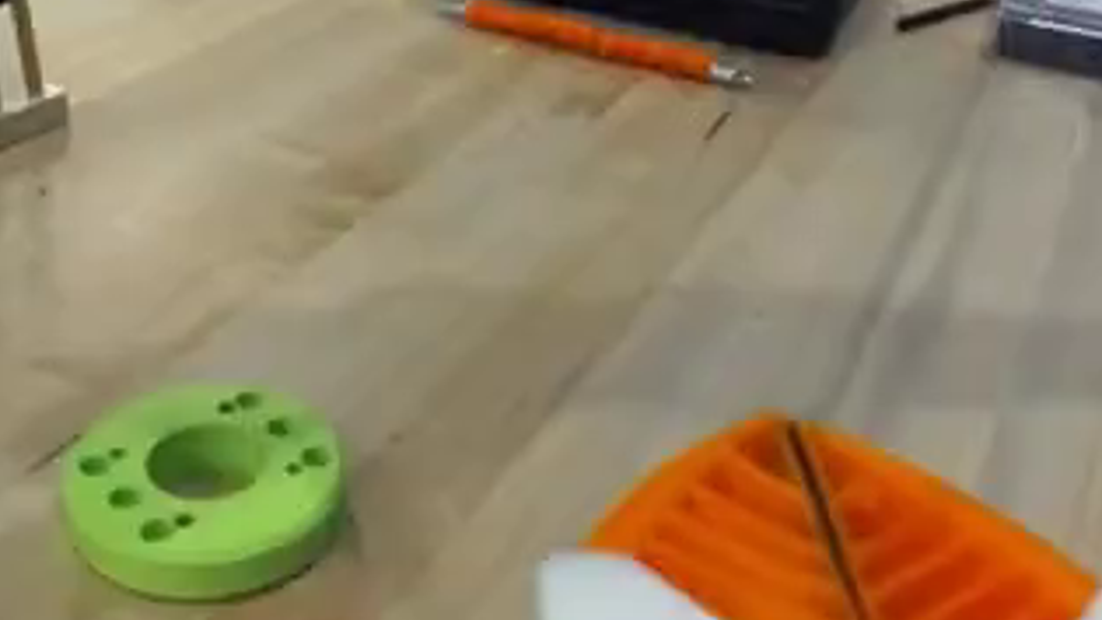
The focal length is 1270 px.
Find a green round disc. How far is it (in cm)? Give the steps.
Pixel: (201, 467)
Opposite edges: (64, 493), (341, 493)
Span in pixels = 341 - 64 = 277 px
Actual span ~ 8.5 cm
Depth = focal length * actual span / span in pixels = 1270 * 8.5 / 277 = 39.0 cm
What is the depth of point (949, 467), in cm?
46.2
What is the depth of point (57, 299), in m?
0.513
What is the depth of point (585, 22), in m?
0.800
